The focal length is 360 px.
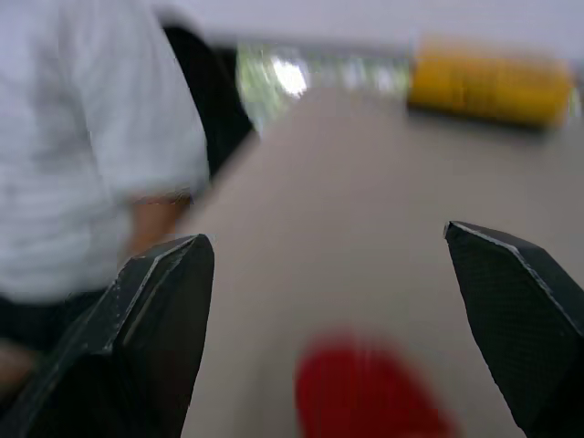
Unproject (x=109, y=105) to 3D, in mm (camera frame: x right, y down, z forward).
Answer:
(-209, -130, 405)

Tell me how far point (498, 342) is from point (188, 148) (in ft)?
1.406

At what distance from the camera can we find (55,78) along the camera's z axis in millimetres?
379

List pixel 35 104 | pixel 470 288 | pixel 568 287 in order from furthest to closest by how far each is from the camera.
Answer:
pixel 35 104, pixel 470 288, pixel 568 287

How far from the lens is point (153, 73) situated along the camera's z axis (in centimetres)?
42.2

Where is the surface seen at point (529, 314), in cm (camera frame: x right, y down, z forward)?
(4.3, 1.7, 6.6)

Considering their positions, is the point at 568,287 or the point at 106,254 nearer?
the point at 568,287

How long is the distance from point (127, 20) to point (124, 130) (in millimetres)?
125

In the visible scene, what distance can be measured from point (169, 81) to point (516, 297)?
45.4 centimetres

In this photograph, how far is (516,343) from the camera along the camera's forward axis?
0.070 m

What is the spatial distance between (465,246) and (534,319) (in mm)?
28

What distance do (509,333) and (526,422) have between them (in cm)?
1.6

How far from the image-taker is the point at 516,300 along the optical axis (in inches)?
2.73

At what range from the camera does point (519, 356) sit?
6.9 centimetres

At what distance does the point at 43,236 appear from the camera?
428 millimetres

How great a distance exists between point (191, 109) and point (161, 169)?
0.088m

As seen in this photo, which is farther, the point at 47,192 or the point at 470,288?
the point at 47,192

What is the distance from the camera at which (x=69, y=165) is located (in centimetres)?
41.3

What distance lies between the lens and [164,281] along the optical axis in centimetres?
6.6

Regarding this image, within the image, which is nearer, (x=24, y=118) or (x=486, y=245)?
(x=486, y=245)

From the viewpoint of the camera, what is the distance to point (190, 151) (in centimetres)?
45.1

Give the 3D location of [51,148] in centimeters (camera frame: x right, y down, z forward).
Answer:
(-26.9, -7.9, 39.6)

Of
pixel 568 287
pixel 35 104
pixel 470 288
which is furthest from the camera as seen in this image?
pixel 35 104
